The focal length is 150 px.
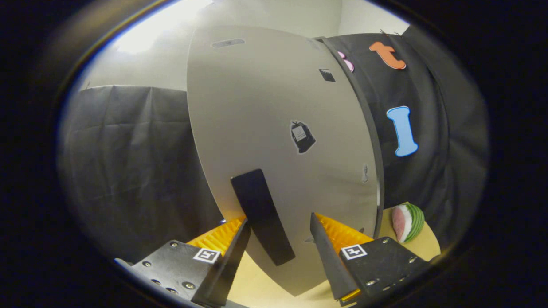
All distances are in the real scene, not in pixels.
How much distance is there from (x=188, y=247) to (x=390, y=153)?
2.774 feet

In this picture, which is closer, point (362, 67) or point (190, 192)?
point (362, 67)

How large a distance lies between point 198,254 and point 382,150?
0.826m

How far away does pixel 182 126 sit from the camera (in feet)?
2.615

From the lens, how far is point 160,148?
24.86 inches

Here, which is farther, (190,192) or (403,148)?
(190,192)

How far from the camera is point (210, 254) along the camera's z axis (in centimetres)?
6.2

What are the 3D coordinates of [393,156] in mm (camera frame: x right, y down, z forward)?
(622, 8, 576)

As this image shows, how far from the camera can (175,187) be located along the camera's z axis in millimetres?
664

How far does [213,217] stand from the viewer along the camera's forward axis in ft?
2.699

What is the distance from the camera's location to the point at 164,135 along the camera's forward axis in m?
0.664

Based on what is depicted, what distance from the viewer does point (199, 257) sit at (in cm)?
5.6

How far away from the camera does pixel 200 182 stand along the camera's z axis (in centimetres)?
82.1

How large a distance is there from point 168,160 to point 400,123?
126.0cm

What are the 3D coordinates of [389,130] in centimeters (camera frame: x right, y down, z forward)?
(58.1, -14.3, 56.1)

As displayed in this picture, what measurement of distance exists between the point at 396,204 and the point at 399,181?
0.179 meters
